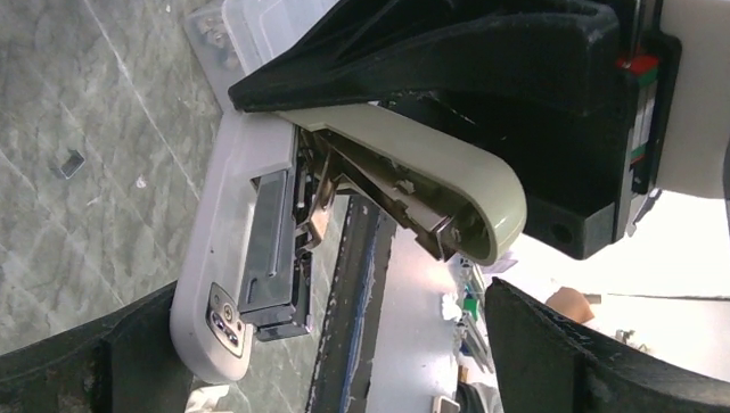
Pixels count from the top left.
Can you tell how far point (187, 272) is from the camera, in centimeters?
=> 12.5 centimeters
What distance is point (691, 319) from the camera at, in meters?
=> 2.277 meters
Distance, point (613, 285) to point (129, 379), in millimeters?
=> 2534 millimeters
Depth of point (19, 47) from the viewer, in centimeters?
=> 19.6 centimeters
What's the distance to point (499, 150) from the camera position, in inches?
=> 6.7 inches
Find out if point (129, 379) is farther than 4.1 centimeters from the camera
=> yes
